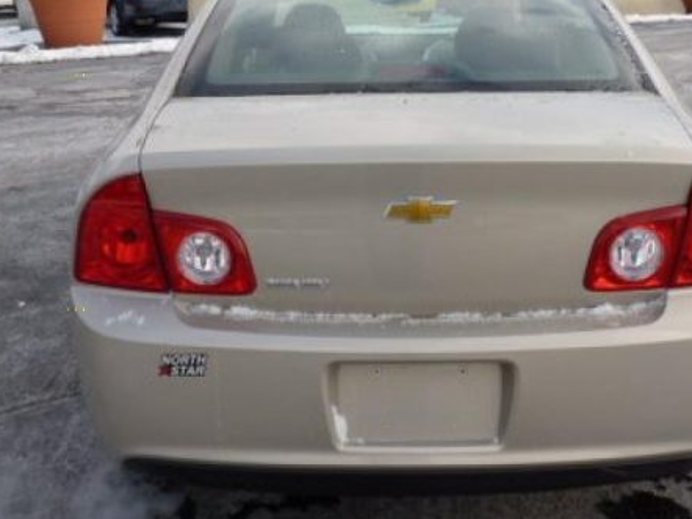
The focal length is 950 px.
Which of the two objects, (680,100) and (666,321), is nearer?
(666,321)

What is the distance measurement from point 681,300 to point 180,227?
3.90ft

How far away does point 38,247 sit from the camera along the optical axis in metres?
5.25

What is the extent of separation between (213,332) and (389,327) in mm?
404

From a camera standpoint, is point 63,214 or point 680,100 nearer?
point 680,100

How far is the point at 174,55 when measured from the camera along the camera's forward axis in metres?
3.05

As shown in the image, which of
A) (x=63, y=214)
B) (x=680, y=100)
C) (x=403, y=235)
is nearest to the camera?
(x=403, y=235)

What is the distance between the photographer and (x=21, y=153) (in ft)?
25.2

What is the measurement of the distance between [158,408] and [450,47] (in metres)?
1.42

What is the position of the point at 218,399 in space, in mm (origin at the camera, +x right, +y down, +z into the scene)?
(-293, 322, 2213)

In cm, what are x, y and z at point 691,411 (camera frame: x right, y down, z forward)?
(81, 36, 221)

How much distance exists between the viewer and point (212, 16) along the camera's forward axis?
314 cm

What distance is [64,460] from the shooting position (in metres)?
3.11

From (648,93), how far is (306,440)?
137 centimetres

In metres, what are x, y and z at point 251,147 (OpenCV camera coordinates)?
(-0.22, -0.26, 2.22)

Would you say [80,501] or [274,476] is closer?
[274,476]

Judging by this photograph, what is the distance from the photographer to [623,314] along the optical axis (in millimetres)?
2200

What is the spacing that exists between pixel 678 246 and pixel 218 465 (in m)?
1.20

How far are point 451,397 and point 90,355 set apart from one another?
0.86 meters

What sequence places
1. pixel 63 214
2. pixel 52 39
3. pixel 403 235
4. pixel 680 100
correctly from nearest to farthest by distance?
1. pixel 403 235
2. pixel 680 100
3. pixel 63 214
4. pixel 52 39

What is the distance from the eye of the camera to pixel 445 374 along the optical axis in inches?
85.2

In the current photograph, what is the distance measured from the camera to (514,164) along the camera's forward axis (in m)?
2.12

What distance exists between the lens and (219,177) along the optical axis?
217cm
